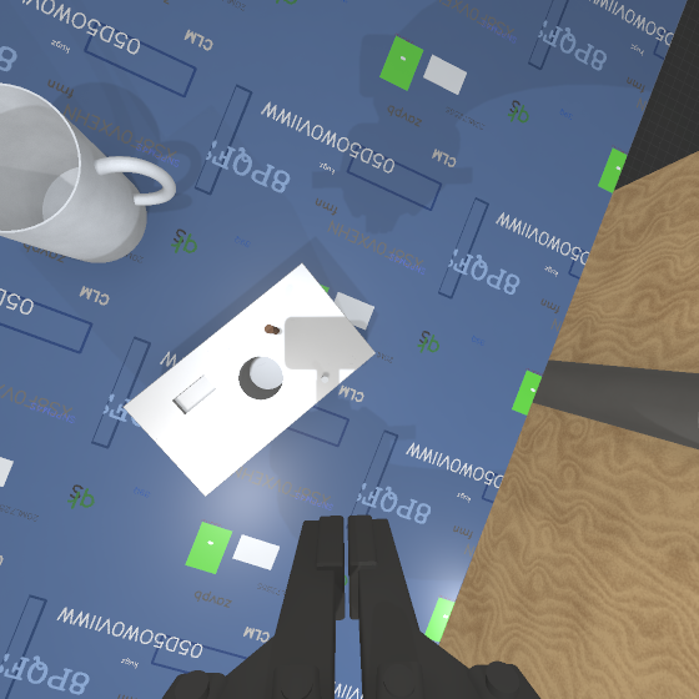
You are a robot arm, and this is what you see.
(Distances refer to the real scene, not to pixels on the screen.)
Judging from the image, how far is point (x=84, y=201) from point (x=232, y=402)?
17.3 cm
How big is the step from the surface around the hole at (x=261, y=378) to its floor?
6.3 cm
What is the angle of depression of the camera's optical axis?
83°
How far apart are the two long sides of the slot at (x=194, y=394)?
1.5 cm
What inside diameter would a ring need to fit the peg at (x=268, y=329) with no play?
0.6 cm
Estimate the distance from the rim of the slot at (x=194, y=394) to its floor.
0.5 cm
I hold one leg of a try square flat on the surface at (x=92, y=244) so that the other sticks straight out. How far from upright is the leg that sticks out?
88°
